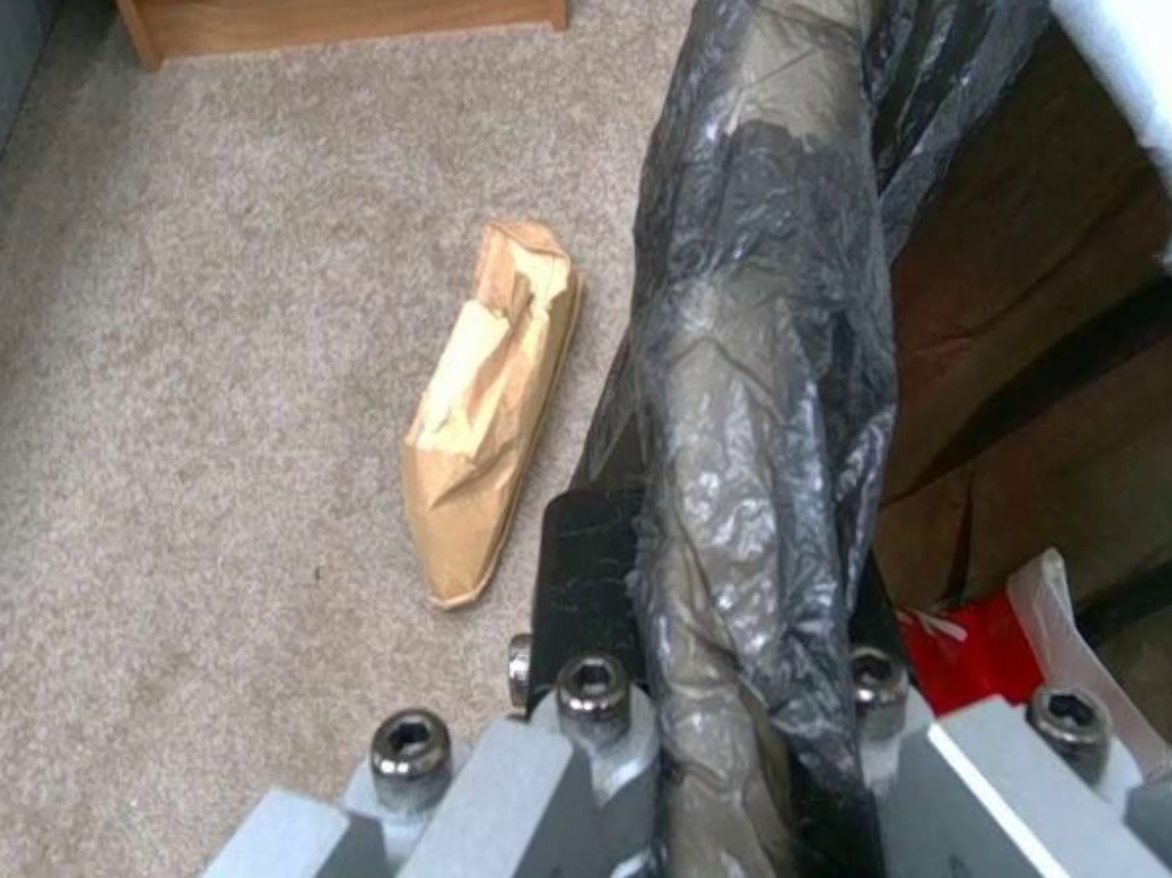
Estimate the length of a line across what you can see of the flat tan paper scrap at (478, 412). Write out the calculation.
True size ≈ 7.2 cm
Edges: (422, 393), (540, 434)
Apparent size = √((540 - 422)² + (434 - 393)²) = 125 px
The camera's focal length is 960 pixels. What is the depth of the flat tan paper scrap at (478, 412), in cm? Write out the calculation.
Distance = focal length · true size / apparent size = 960 · 7.2 / 125 = 55.3 cm
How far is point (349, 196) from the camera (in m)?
0.738
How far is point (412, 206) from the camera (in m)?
0.728
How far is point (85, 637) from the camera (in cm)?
56.3
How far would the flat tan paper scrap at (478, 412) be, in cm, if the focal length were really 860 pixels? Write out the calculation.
Distance = focal length · true size / apparent size = 860 · 7.2 / 125 = 49.5 cm
